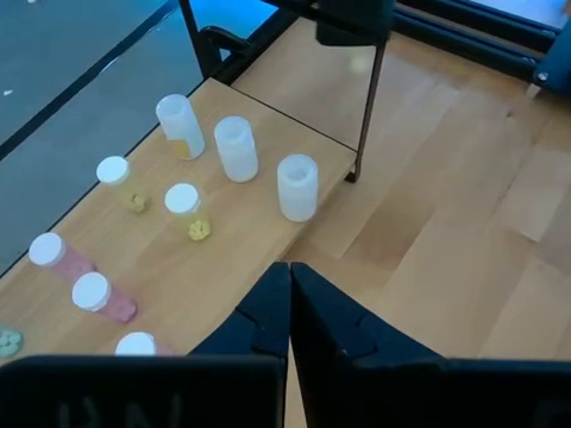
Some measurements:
How far does the camera sit from the point at (422, 180), in millimeters?
418 mm

How far does the camera sit from the point at (554, 161), in millimeters?
422 mm

How far does the camera sit from the point at (13, 17), in millimeters?
1980 mm

How far does the camera sit from the point at (274, 43), in millimeters?
522 mm

How far does the camera sit from the point at (227, 350), in millimeters?
59 mm

